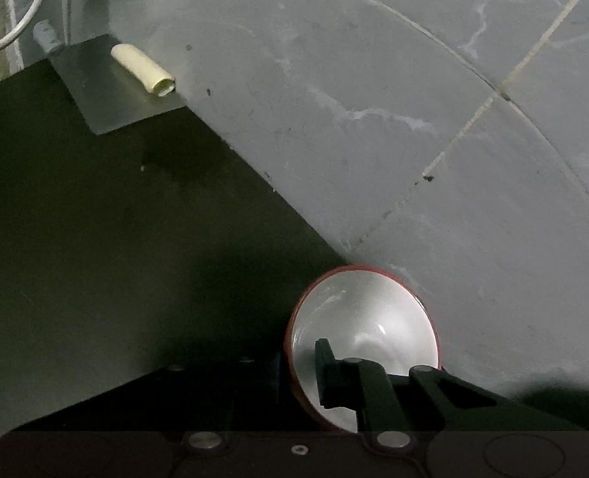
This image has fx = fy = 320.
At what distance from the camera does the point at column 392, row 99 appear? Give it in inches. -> I'd estimate 6 inches.
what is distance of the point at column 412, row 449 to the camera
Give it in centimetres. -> 5 centimetres from the camera.
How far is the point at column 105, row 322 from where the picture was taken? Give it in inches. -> It's about 6 inches away.
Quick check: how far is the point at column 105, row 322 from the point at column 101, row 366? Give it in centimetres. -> Estimated: 3 centimetres.
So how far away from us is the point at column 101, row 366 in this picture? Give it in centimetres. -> Depth: 15 centimetres.
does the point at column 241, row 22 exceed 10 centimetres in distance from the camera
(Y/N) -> Y.
